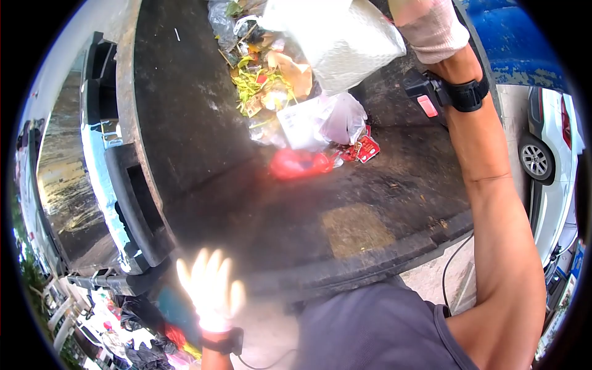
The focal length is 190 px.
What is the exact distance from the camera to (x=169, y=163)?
0.264m

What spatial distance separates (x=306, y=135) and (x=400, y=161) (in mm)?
437

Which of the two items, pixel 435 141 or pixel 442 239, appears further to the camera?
pixel 435 141

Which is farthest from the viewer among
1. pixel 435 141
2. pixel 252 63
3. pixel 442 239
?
pixel 252 63

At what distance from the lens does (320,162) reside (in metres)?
0.970

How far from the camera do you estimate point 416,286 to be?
1568 mm

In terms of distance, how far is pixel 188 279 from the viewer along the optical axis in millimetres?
266

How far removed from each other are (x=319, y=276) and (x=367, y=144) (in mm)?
779

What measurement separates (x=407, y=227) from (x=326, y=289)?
0.721 ft

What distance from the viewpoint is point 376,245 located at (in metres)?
0.344

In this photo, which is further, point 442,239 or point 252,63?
point 252,63

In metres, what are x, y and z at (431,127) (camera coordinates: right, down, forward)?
(0.394, -0.213, 0.454)

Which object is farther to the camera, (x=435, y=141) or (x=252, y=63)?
(x=252, y=63)

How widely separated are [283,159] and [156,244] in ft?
2.379

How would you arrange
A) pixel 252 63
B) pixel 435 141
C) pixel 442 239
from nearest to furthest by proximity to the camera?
pixel 442 239, pixel 435 141, pixel 252 63

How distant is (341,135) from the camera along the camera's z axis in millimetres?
809

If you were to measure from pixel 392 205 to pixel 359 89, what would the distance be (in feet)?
2.230

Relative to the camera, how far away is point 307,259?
1.164 feet

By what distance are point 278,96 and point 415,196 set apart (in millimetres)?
701

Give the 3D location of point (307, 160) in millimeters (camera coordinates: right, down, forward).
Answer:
(23, -178, 933)

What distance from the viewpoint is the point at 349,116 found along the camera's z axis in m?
0.673

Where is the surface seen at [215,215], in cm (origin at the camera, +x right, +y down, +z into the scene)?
(-20.4, 4.4, 41.0)

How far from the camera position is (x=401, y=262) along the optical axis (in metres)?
0.301
